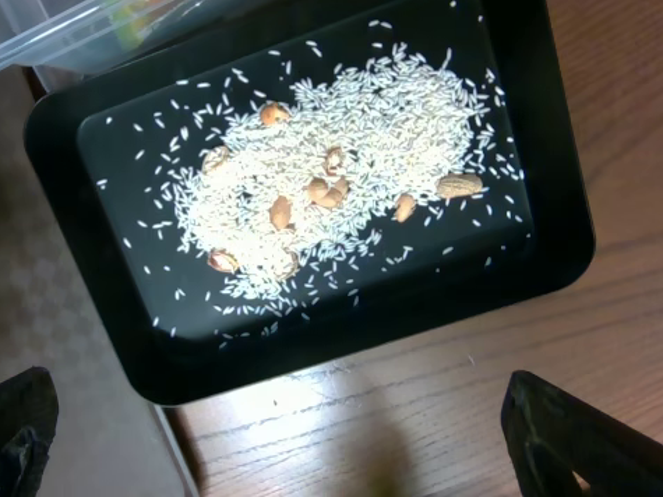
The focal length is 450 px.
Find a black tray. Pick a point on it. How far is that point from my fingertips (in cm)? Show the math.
Where the fingertips would meet: pixel (272, 410), depth ≈ 9.5 cm
Black tray: pixel (440, 288), depth ≈ 28.7 cm
Forward = object depth - fingertip depth = 28.7 - 9.5 = 19.2 cm
Right of the fingertips ≈ 10.6 cm
Down from the fingertips ≈ -0.7 cm
Straight-line distance = sqrt(forward^2 + right^2 + down^2) = sqrt(19.2^2 + 10.6^2 + (-0.7)^2) = 21.9 cm
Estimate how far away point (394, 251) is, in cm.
28.4
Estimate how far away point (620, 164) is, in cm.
27.2
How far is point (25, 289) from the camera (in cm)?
29.6
